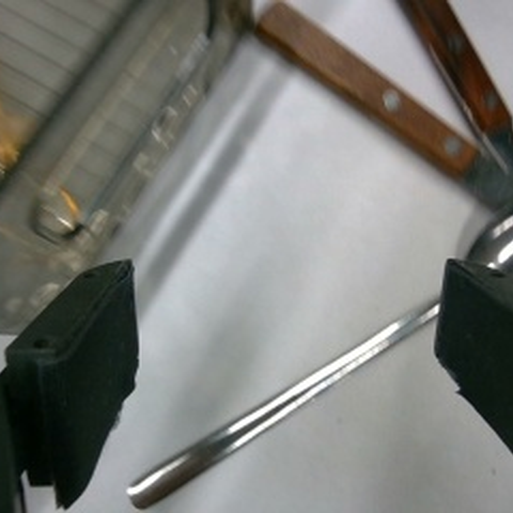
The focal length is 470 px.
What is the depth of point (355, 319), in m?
0.166
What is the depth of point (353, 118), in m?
0.180
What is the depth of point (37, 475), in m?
0.067
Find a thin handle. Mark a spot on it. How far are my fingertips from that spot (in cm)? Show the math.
Where the fingertips would meet: pixel (289, 287), depth ≈ 11.4 cm
Thin handle: pixel (311, 48), depth ≈ 17.4 cm
Forward = object depth - fingertip depth = 17.4 - 11.4 = 6.0 cm
Right of the fingertips ≈ 1.3 cm
Down from the fingertips ≈ -8.6 cm
Distance = sqrt(forward^2 + right^2 + down^2) = sqrt(6.0^2 + 1.3^2 + (-8.6)^2) = 10.6 cm
